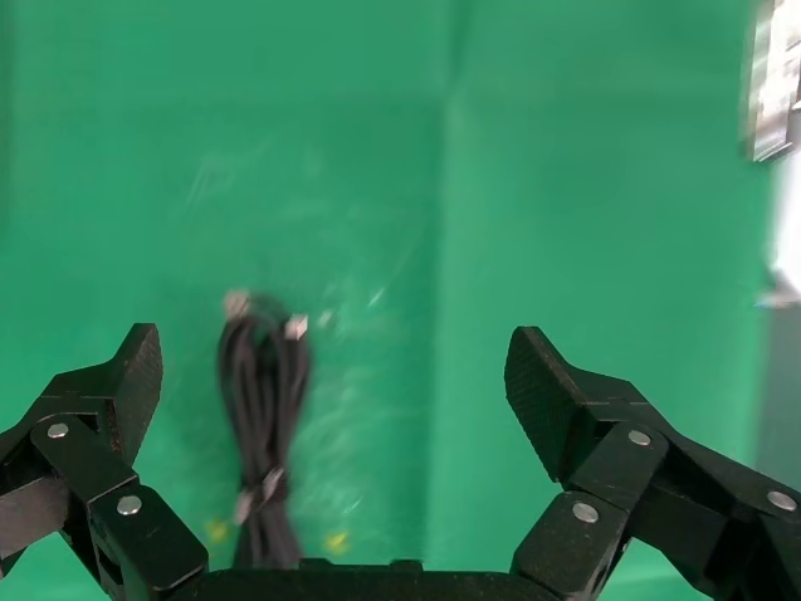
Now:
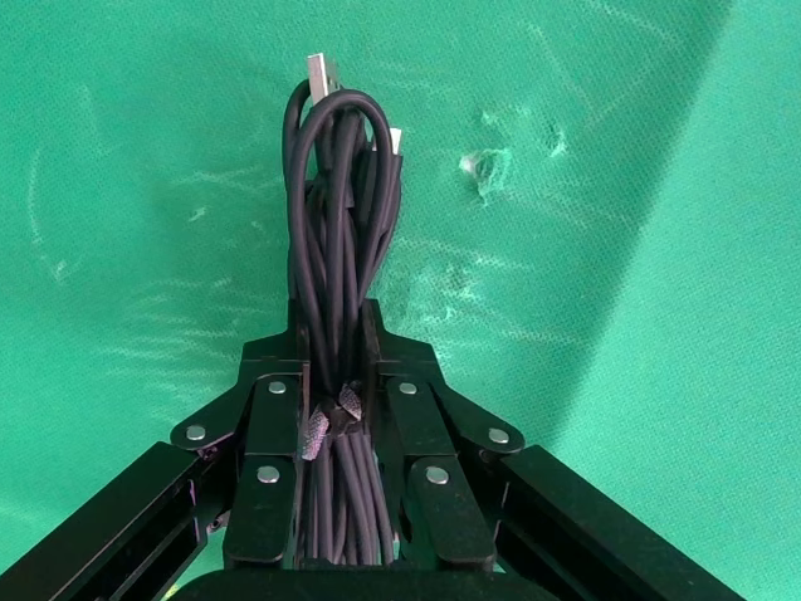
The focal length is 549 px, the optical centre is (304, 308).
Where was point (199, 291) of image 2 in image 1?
[188, 440]
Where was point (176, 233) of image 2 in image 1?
[168, 408]
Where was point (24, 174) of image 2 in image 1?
hidden
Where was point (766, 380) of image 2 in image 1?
hidden
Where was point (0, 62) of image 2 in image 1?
[53, 332]
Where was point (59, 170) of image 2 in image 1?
hidden
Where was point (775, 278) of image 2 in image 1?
hidden
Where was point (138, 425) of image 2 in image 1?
hidden
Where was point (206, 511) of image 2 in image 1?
on the gripper
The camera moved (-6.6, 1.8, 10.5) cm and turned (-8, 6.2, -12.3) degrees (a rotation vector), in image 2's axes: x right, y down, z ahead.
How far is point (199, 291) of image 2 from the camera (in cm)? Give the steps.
Same point in image 1: (188, 440)
Lens distortion: small
With the camera's turn undone = (188, 440) rotated by (8, -6.2, 12.3) degrees = (110, 330)
Disparity in x = 110 - 199 = -89 px
Pixels from centre = 110 - 304 = -194 px
Depth = (focal length * move right - pixels from centre * move ahead) / disparity = (549 * (-6.6) - (-194) * 10.5) / (-89) = (-3623.4 - (-2037)) / (-89) = -1586.4 / (-89) = 17.8 cm
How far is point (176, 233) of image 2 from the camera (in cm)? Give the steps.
Same point in image 1: (168, 408)
Lens distortion: small
With the camera's turn undone = (168, 408) rotated by (8, -6.2, 12.3) degrees = (95, 295)
Disparity in x = 95 - 176 = -81 px
Pixels from centre = 95 - 304 = -209 px
Depth = (focal length * move right - pixels from centre * move ahead) / disparity = (549 * (-6.6) - (-209) * 10.5) / (-81) = (-3623.4 - (-2194.5)) / (-81) = -1428.9 / (-81) = 17.6 cm
